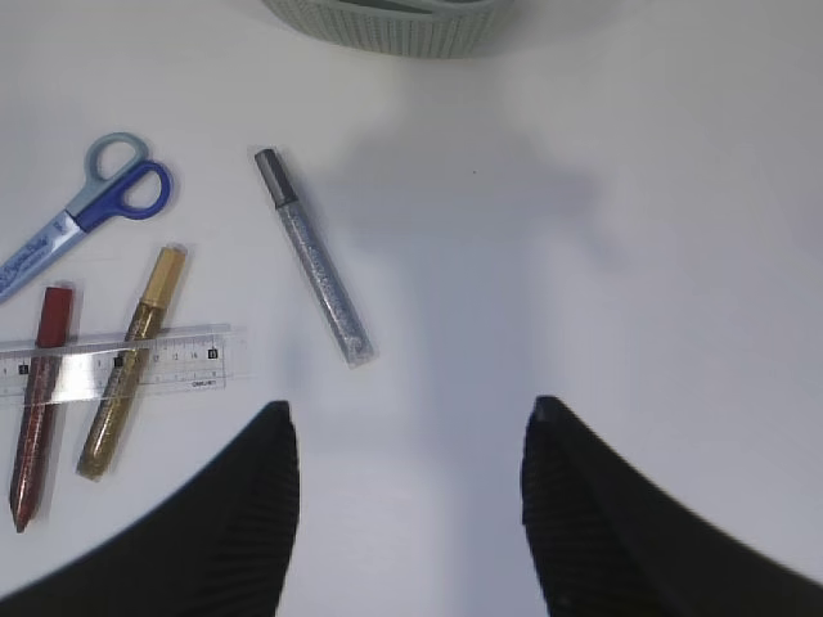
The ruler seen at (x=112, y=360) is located 10.7 inches from the end effector's fingertips.
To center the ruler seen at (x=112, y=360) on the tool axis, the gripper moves 6.1 inches to the left and 4.1 inches down.
